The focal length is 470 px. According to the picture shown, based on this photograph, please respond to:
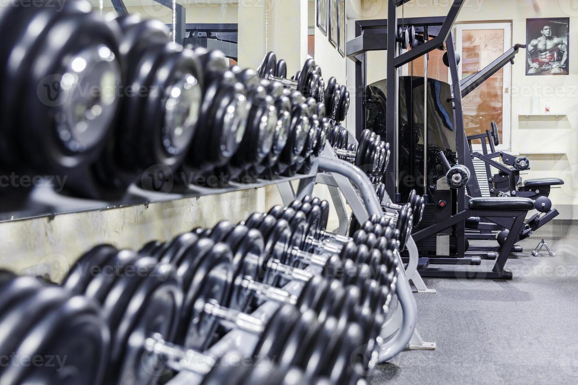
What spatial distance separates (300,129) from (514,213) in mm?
2932

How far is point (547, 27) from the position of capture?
23.6 ft

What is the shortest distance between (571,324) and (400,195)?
191 cm

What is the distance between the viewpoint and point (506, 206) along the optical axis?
3.64m

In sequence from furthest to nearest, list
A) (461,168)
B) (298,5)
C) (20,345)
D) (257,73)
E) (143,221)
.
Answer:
(461,168), (298,5), (257,73), (143,221), (20,345)

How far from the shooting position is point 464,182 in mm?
3650

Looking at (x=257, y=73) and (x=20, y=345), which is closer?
(x=20, y=345)

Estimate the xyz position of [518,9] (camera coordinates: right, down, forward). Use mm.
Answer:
(3522, -2814, 7199)

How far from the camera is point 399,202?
4.21 m

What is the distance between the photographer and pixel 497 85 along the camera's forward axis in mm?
7254

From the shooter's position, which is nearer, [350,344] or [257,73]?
[350,344]

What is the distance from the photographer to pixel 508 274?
360 cm

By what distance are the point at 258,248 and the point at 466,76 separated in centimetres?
710

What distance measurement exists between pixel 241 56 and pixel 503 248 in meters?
2.48

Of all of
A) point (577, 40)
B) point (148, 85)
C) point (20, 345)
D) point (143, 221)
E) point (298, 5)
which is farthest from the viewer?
point (577, 40)

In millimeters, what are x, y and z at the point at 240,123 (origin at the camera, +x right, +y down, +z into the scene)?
(-90, -128, 861)

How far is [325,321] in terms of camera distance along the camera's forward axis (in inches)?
31.6

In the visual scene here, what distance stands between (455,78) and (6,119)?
4.07 m

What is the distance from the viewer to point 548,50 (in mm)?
7168

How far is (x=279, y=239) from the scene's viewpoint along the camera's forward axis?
1319mm

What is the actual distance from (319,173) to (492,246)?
10.0 feet

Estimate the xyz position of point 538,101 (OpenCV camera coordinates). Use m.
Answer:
(3.78, -1.39, 7.09)

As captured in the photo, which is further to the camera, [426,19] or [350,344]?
[426,19]
